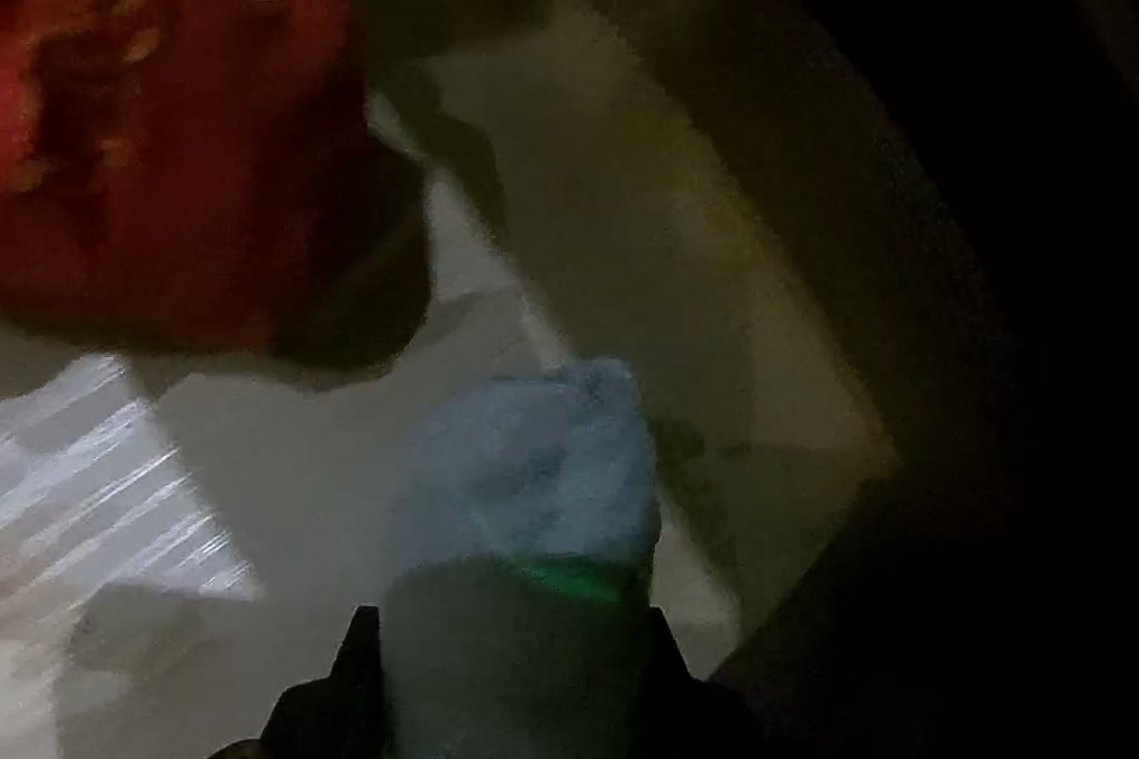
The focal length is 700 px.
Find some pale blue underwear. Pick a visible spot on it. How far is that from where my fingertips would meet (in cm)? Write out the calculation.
Where the fingertips would meet: at (515, 641), depth ≈ 12.9 cm
Pale blue underwear: at (522, 586), depth ≈ 9.5 cm
Forward = object depth - fingertip depth = 9.5 - 12.9 = -3.4 cm
Right of the fingertips ≈ 0.1 cm
Down from the fingertips ≈ -1.8 cm
Straight-line distance = √(forward² + right² + down²) = √((-3.4)² + 0.1² + (-1.8)²) = 3.8 cm
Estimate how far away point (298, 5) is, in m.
0.10
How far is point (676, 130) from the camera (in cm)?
17.1
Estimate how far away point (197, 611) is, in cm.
11.6
